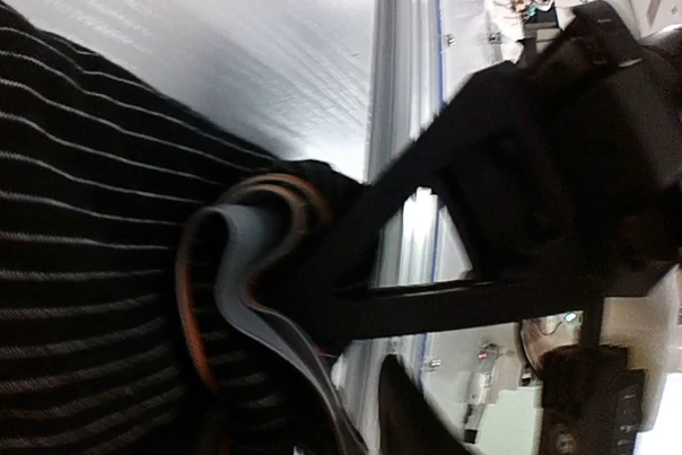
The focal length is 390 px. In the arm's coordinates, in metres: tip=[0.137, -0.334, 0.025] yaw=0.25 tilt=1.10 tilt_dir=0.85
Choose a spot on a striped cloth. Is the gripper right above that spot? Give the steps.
Striped cloth: pixel (62, 253)
Where the gripper would land: (308, 376)
Gap right in the image: about -0.054 m
Gap up in the image: about 0.035 m
Image right, in the arm's axes = (cos(yaw), sin(yaw)) = (cos(0.25), sin(0.25)) = (0.969, 0.247)
Image up, in the arm's axes = (-sin(yaw), cos(yaw)) = (-0.247, 0.969)
Move = gap right * image right + gap up * image up = -0.054 * (0.969, 0.247) + 0.035 * (-0.247, 0.969) = (-0.061, 0.021) m
New position = tip + move = (0.137, -0.334) + (-0.061, 0.021) = (0.076, -0.313) m
Distance to move = sqrt((-0.061)^2 + 0.021^2) = 0.065 m
Lined up (within 0.02 m)? 0.065 >= 0.02, so no
